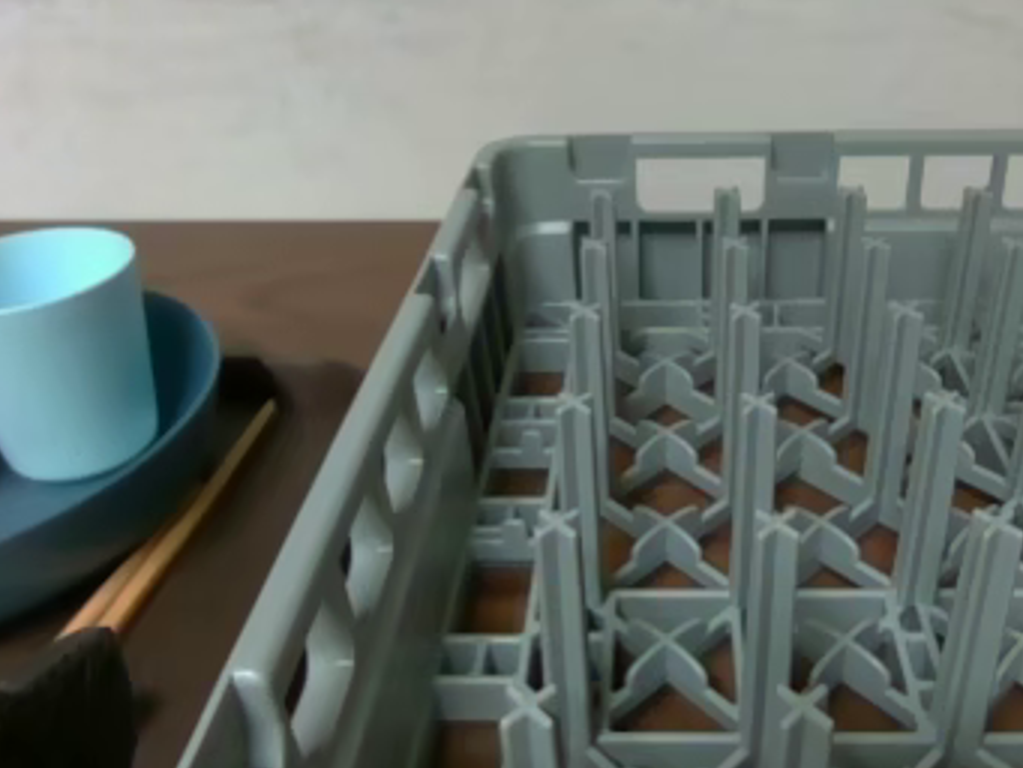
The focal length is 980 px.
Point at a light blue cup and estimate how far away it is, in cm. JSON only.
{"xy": [28, 361], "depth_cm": 34.0}
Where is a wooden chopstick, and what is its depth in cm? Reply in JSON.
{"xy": [139, 577], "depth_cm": 33.4}
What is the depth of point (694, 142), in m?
0.452
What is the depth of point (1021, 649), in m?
0.294
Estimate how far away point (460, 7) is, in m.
0.555
